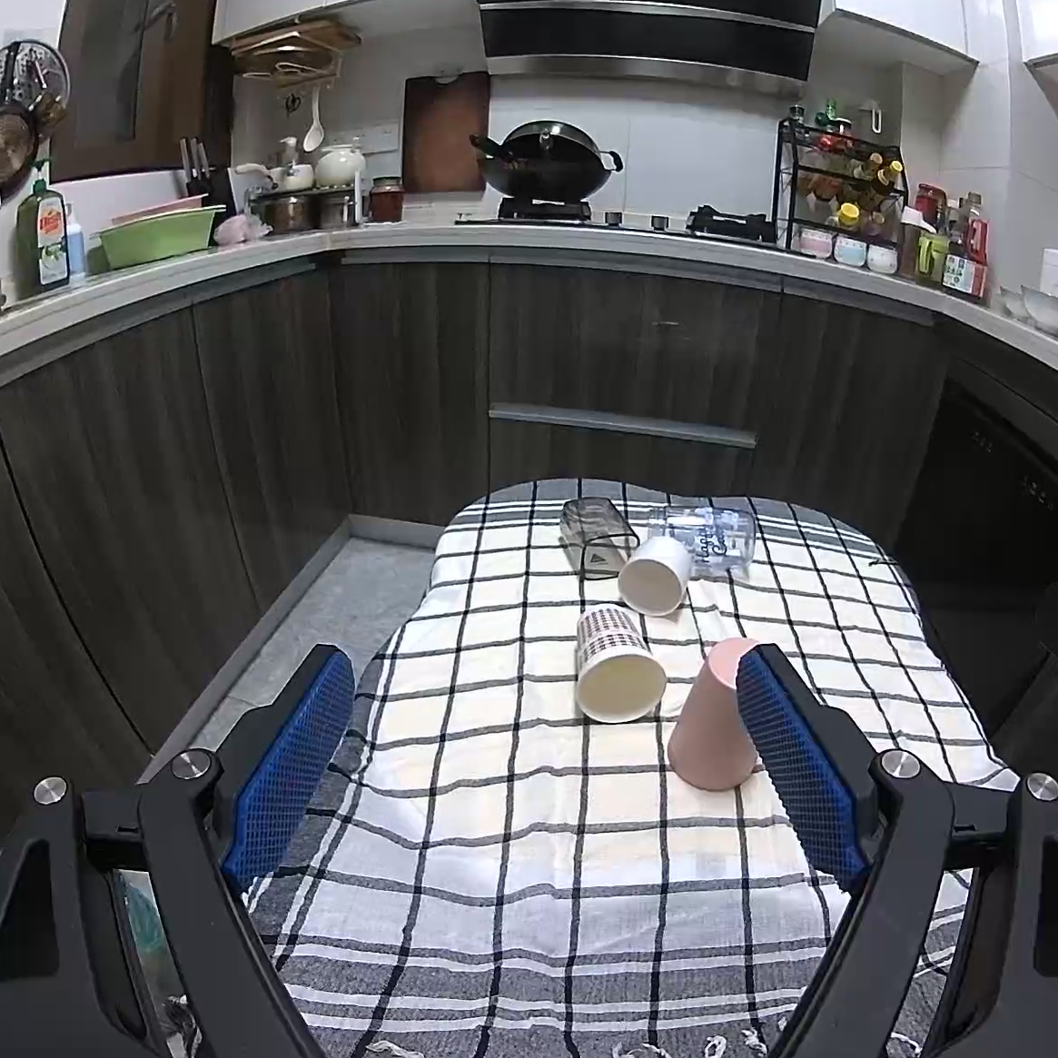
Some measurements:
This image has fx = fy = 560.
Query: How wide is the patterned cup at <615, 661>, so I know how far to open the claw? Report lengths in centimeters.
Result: 6.6 centimeters.
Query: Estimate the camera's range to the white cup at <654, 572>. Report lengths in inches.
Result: 21.4 inches.
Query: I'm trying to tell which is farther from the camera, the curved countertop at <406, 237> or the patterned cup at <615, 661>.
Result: The curved countertop.
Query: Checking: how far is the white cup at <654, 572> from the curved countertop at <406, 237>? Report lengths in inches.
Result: 35.2 inches.
